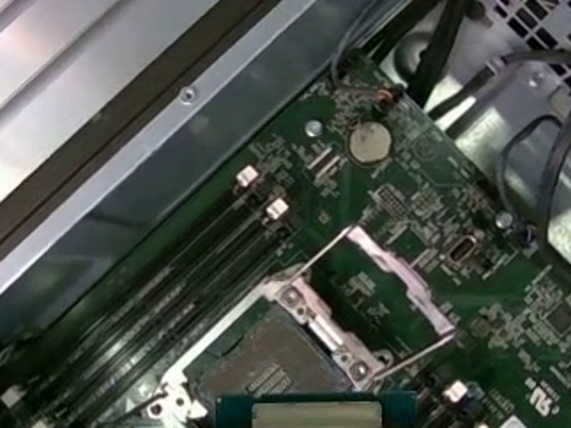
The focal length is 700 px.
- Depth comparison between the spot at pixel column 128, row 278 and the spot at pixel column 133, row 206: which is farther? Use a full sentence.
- Comparing the spot at pixel column 128, row 278 with the spot at pixel column 133, row 206, the object at greater depth is the spot at pixel column 128, row 278.
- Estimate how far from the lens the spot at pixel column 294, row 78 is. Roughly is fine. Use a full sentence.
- From where the picture was taken, the spot at pixel column 294, row 78 is about 0.31 metres away.
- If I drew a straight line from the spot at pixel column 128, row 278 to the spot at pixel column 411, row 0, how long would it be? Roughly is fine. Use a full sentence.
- distance from the spot at pixel column 128, row 278 to the spot at pixel column 411, row 0 is roughly 0.20 metres
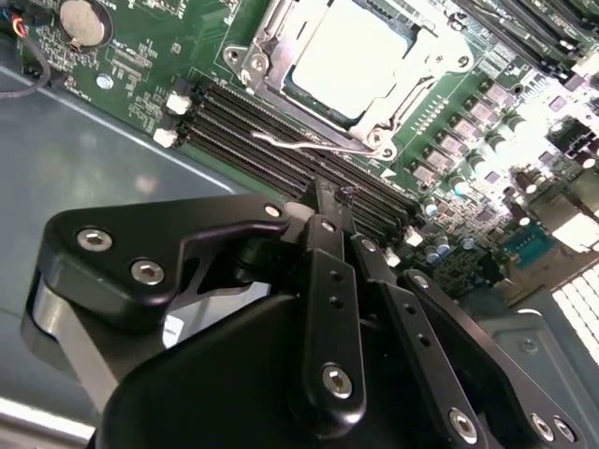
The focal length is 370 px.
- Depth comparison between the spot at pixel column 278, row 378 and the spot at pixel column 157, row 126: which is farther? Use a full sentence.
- Comparing the spot at pixel column 278, row 378 with the spot at pixel column 157, row 126, the object at greater depth is the spot at pixel column 157, row 126.
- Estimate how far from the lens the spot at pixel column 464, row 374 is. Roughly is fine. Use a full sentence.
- From where the picture was taken, the spot at pixel column 464, row 374 is about 0.10 metres away.
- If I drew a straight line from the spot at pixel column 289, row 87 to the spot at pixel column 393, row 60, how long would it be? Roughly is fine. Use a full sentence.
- distance from the spot at pixel column 289, row 87 to the spot at pixel column 393, row 60 is roughly 0.05 metres
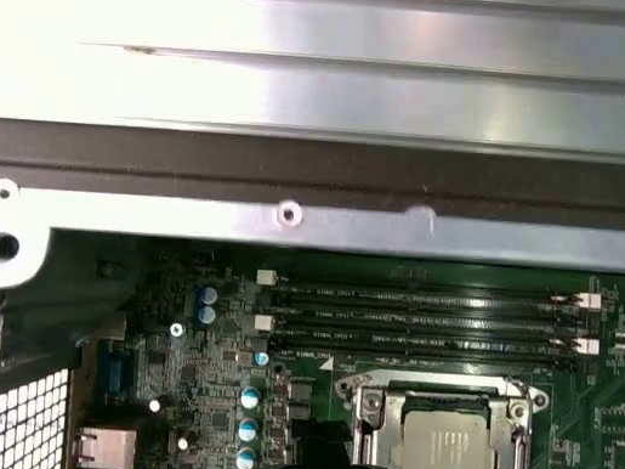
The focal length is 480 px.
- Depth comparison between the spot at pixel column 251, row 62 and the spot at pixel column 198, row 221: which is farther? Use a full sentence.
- Comparing the spot at pixel column 251, row 62 with the spot at pixel column 198, row 221, the object at greater depth is the spot at pixel column 251, row 62.
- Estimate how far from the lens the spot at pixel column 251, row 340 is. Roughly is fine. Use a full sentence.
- From where the picture was taken, the spot at pixel column 251, row 340 is about 0.21 metres away.
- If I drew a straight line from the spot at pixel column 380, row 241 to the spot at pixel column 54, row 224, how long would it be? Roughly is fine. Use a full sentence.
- distance from the spot at pixel column 380, row 241 to the spot at pixel column 54, row 224 is roughly 0.06 metres
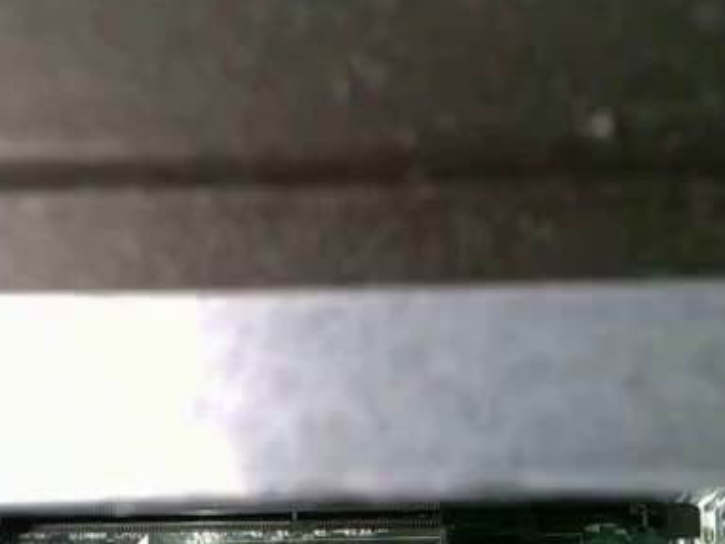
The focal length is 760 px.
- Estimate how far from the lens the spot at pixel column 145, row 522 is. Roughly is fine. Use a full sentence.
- From where the picture was taken, the spot at pixel column 145, row 522 is about 0.17 metres away.
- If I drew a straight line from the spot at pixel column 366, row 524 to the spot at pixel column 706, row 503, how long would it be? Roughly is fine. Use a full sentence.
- distance from the spot at pixel column 366, row 524 to the spot at pixel column 706, row 503 is roughly 0.07 metres
